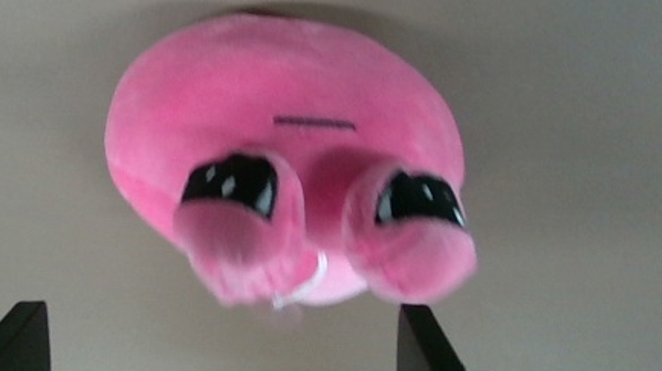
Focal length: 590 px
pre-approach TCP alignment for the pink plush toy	right: 17 millimeters; up: 42 millimeters
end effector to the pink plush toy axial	87 millimeters
